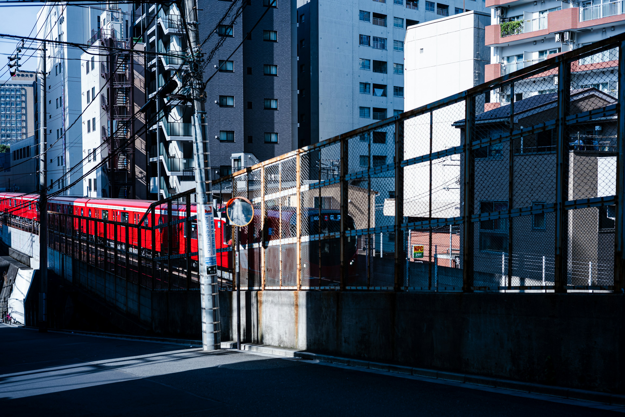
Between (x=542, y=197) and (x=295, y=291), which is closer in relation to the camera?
(x=542, y=197)

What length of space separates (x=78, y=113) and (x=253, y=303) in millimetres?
47923

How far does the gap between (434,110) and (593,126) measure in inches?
91.1

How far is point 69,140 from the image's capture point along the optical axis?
52500mm

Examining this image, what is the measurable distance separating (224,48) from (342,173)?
106ft

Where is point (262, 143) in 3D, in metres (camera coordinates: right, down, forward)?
(-3.75, -4.86, 40.66)

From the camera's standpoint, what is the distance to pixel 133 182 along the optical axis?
44.8 meters

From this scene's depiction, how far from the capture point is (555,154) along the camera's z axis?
22.7ft

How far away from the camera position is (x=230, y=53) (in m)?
38.7

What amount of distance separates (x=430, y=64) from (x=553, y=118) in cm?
3433

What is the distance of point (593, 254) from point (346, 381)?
3596 mm

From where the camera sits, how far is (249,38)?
131 feet

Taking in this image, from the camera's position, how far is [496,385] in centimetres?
644

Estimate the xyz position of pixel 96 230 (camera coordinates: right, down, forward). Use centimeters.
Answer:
(-822, 83, 2048)

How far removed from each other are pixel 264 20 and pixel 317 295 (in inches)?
1377

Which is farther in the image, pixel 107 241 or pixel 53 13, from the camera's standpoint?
pixel 53 13

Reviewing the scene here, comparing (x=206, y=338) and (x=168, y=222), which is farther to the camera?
(x=168, y=222)

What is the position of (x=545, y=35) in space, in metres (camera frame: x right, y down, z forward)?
(13.93, -10.32, 32.25)

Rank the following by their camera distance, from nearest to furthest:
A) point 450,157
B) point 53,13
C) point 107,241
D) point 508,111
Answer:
1. point 508,111
2. point 450,157
3. point 107,241
4. point 53,13

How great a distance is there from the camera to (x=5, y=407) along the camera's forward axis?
6.19 meters

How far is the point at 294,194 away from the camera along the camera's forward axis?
10.1 metres

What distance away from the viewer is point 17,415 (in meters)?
5.84

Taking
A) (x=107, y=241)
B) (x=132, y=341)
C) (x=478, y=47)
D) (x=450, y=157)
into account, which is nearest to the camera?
(x=450, y=157)
